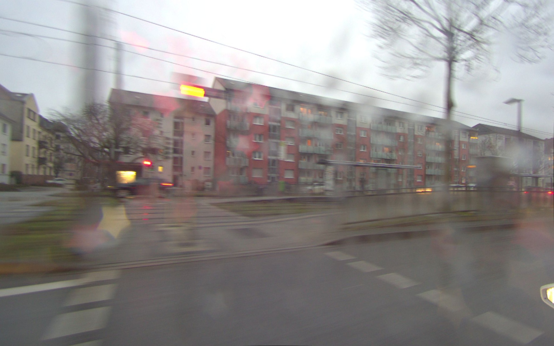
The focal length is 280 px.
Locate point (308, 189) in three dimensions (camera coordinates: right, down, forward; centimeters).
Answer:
(229, 104, 2190)

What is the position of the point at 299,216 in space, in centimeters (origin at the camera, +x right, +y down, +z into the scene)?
(64, 128, 906)

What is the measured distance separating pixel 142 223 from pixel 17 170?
2306 inches

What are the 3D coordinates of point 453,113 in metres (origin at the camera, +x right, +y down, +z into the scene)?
(6.41, -2.18, 10.44)

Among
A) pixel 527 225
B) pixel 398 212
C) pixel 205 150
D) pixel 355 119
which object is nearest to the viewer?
pixel 398 212

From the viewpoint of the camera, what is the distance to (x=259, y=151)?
44.8 metres

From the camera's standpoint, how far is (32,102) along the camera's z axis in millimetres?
55278

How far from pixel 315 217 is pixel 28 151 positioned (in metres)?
66.2

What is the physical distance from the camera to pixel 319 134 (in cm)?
4961

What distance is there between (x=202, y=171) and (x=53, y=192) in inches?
927

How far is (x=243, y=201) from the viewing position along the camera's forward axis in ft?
51.9

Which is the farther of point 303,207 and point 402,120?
point 402,120

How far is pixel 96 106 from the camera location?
5017mm

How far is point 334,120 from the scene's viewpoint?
5117 cm

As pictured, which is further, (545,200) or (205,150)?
(205,150)

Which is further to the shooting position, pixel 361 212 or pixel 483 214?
pixel 483 214

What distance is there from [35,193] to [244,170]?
25.3m

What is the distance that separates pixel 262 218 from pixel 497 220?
8.06m

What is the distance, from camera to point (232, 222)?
843cm

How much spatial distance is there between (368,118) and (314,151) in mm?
14131

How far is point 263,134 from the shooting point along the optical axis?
4480 cm

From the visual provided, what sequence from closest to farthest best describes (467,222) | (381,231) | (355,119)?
1. (381,231)
2. (467,222)
3. (355,119)

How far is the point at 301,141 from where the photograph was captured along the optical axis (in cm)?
4920
